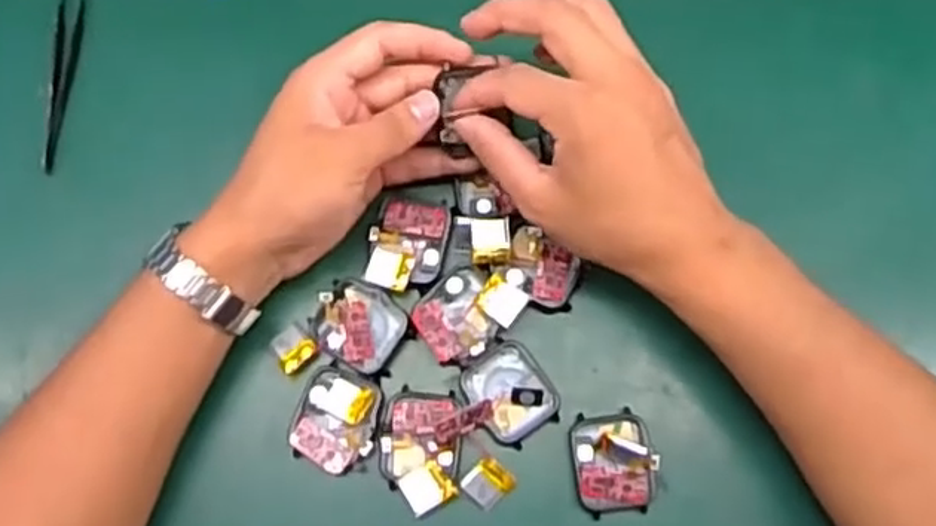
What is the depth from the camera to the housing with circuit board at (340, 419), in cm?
45.4
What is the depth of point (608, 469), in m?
0.431
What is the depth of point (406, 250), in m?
0.465
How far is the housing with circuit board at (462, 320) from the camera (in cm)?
46.5
